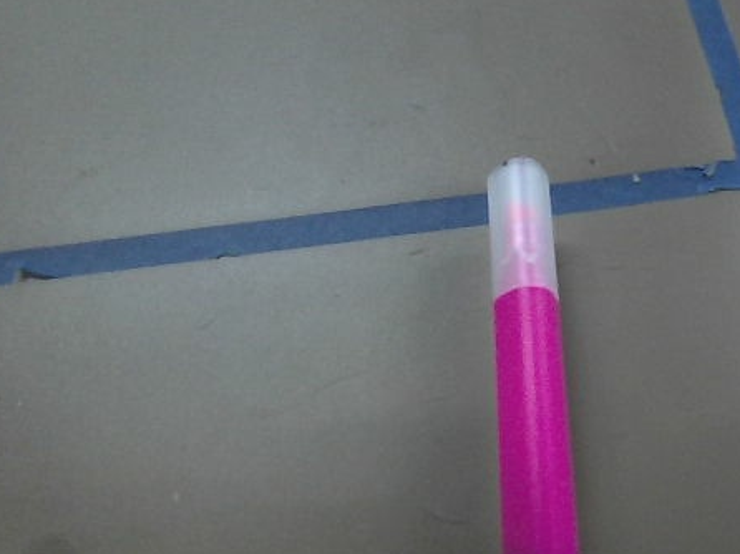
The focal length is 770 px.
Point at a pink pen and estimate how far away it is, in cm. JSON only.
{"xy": [540, 528], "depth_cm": 15.1}
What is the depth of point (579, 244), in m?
0.21
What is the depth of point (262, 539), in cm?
18.0
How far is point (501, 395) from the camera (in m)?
0.17
